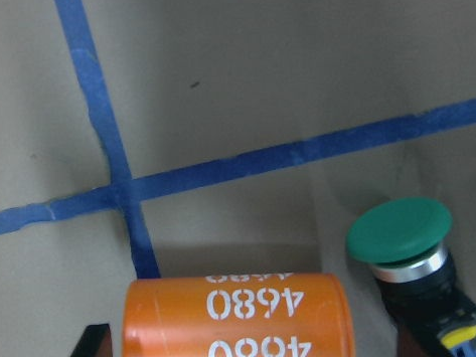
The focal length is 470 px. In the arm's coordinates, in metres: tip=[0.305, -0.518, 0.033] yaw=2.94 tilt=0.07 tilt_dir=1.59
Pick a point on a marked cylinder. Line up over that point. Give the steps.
Marked cylinder: at (238, 335)
Spot straight below the gripper: (250, 332)
Error right in the picture ≈ -0.004 m
Error up in the picture ≈ 0.000 m
Picture right, in the arm's axes = (cos(yaw), sin(yaw)) = (cos(2.94), sin(2.94)) = (-0.980, 0.200)
Picture up, in the arm's axes = (-sin(yaw), cos(yaw)) = (-0.200, -0.980)
Move = error right * picture right + error up * picture up = -0.004 * (-0.980, 0.200) + 0.000 * (-0.200, -0.980) = (0.004, -0.001) m
Goal = tip + move = (0.305, -0.518) + (0.004, -0.001) = (0.309, -0.519) m
Distance to move = sqrt(0.004^2 + (-0.001)^2) = 0.004 m
Lined up already (within 0.02 m)? 0.004 < 0.02, so yes
